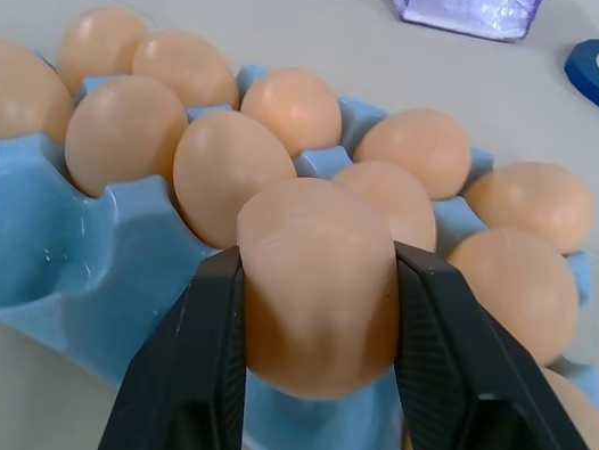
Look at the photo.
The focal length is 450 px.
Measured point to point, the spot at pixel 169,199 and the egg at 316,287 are 77 mm apart.
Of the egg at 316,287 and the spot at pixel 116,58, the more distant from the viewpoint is the spot at pixel 116,58.
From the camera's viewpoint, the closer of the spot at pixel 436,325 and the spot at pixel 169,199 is the spot at pixel 436,325.
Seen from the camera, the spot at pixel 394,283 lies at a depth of 85 mm.
